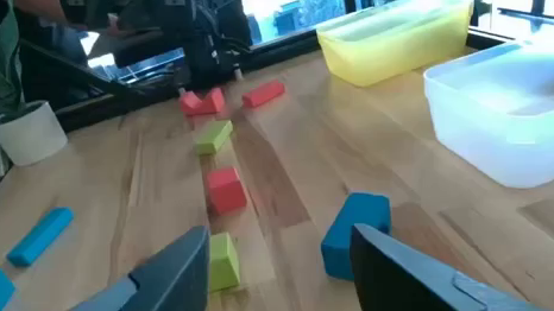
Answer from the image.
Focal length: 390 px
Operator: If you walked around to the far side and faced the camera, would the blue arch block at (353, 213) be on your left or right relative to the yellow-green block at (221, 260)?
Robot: left
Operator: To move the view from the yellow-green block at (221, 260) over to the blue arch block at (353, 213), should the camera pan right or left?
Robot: right
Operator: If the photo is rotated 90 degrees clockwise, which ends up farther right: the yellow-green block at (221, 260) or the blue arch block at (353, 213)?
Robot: the blue arch block
